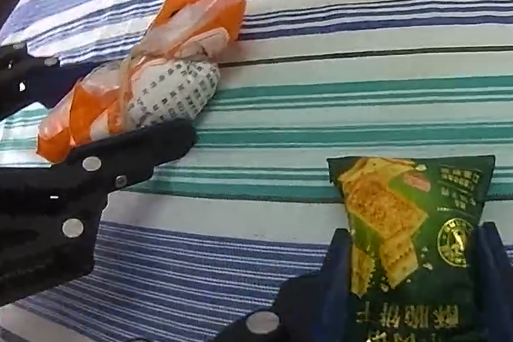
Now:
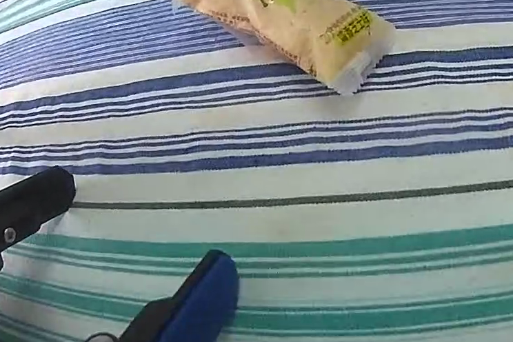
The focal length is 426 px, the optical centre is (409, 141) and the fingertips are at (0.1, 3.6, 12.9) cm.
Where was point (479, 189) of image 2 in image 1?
out of view
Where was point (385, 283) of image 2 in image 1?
[491, 107]
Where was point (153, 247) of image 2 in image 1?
[300, 88]
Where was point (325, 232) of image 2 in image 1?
[445, 72]
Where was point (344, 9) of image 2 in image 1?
out of view
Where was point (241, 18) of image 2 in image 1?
out of view
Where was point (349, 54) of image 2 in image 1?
out of view
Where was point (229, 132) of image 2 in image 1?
[361, 4]
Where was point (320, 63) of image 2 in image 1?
out of view
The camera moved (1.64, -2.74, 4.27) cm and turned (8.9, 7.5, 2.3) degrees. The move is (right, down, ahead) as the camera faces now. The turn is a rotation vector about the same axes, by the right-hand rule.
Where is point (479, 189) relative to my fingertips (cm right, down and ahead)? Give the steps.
Match in image 1: out of view, so can't triangulate
Depth ≈ 12.6 cm
Right of the camera = (x − centre x) × depth ÷ focal length = (479 − 409) × 12.6 ÷ 426 = 2.1 cm
Down from the camera = (y − centre y) × depth ÷ focal length = (189 − 141) × 12.6 ÷ 426 = 1.4 cm
Offset = (right, down, depth) − fingertips = (2.1, 1.4, 12.6) − (0.1, 3.6, 12.9) = (2.0, -2.2, -0.3) cm
Between the fingers? no
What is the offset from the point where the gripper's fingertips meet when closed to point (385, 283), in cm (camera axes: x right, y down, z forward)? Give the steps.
Match in image 1: (491, 107)
Lens distortion: small
With the camera's turn undone = (491, 107) rotated by (-8.9, -7.5, -2.3) degrees = (434, 171)
Shift in y = 171 − 283 = -112 px
Pixels from centre = 171 − 141 = 30 px
Depth = (focal length × move down − pixels from centre × move ahead) ÷ shift = (426 × (-2.74) − 30 × 4.27) ÷ (-112) = (-1167.24 − 128.1) ÷ (-112) = -1295.34 ÷ (-112) = 11.6 cm
Right of the camera = (x − centre x) × depth ÷ focal length = (385 − 409) × 11.6 ÷ 426 = -0.7 cm
Down from the camera = (y − centre y) × depth ÷ focal length = (283 − 141) × 11.6 ÷ 426 = 3.9 cm
Offset = (right, down, depth) − fingertips = (-0.7, 3.9, 11.6) − (0.1, 3.6, 12.9) = (-0.8, 0.3, -1.3) cm
Between the fingers? yes
